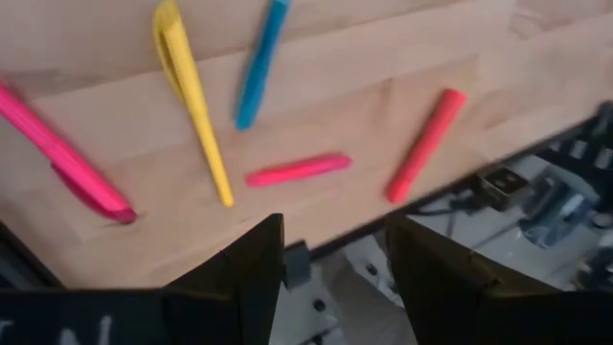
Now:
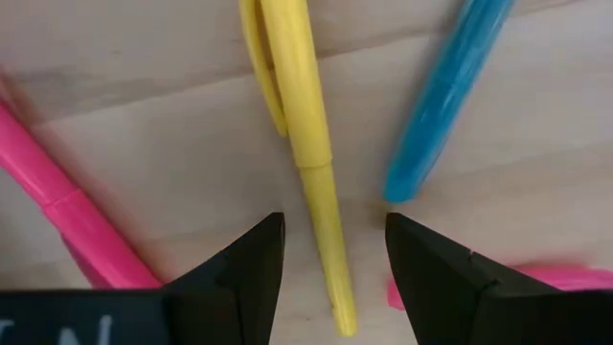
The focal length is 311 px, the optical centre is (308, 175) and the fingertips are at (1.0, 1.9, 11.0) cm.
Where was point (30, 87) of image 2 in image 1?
[22, 79]
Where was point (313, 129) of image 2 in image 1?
[196, 97]
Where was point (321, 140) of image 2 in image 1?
[201, 103]
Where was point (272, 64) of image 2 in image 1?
[172, 65]
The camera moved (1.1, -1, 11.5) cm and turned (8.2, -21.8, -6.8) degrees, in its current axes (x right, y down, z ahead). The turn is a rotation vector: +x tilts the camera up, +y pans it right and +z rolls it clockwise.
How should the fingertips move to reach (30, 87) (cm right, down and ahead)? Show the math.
Same point in image 1: (22, 79)
Lens distortion: small
Without the rotation = (22, 79) rotated by (-8.2, 21.8, 6.8) degrees = (202, 122)
Shift in x = 202 - 30 = 172 px
Pixels from centre = 202 - 308 = -106 px
Depth = (focal length * move right - pixels from centre * move ahead) / shift = (311 * 1.1 - (-106) * 11.5) / 172 = (342.1 - (-1219)) / 172 = 1561.1 / 172 = 9.1 cm
Right of the camera = (x - centre x) * depth / focal length = (30 - 308) * 9.1 / 311 = -8.1 cm
Down from the camera = (y - centre y) * depth / focal length = (87 - 175) * 9.1 / 311 = -2.6 cm
From the fingertips = (right, down, depth) - fingertips = (-8.1, -2.6, 9.1) - (1.0, 1.9, 11.0) = (-9.1, -4.5, -1.9) cm
If I closed now, would that point be between the fingertips? no
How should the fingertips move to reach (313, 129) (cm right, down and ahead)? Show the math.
Same point in image 1: (196, 97)
Lens distortion: small, but the point shifts too little to triangulate reliably
Depth: about 9.1 cm
Right of the camera = (x - centre x) * depth / focal length = (313 - 308) * 9.1 / 311 = 0.1 cm
Down from the camera = (y - centre y) * depth / focal length = (129 - 175) * 9.1 / 311 = -1.3 cm
From the fingertips = (right, down, depth) - fingertips = (0.1, -1.3, 9.1) - (1.0, 1.9, 11.0) = (-0.9, -3.2, -1.9) cm
If I closed now, would that point be between the fingertips? no
